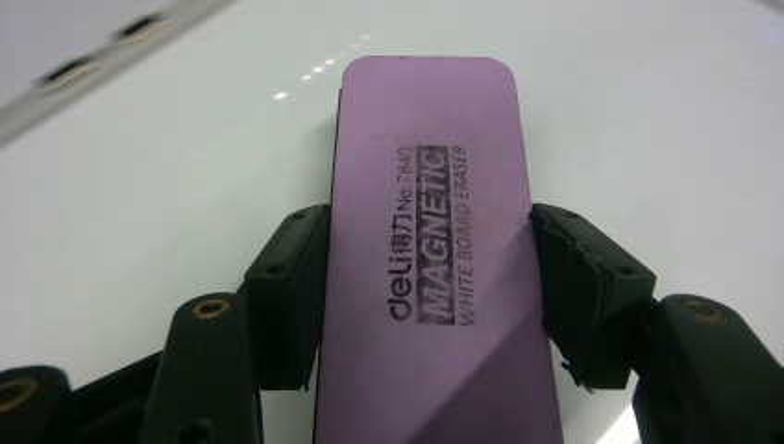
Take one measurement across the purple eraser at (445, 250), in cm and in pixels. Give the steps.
Physical size ≈ 4.4 cm
Opposite edges: (330, 250), (535, 250)
Apparent size = 535 - 330 = 205 px
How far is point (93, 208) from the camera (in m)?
0.137
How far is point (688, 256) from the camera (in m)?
0.121
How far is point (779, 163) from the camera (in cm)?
13.2
